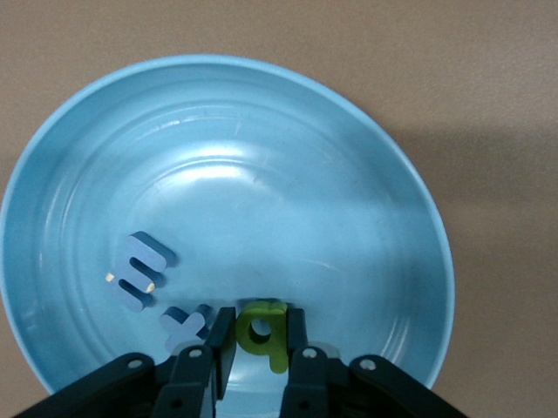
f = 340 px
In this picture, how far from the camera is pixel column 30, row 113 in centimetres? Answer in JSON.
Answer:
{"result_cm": 16.4}
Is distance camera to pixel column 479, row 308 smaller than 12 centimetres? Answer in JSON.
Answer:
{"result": false}
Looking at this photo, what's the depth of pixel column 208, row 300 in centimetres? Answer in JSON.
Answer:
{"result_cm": 16.9}
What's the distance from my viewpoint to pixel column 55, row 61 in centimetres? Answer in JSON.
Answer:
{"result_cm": 15.7}
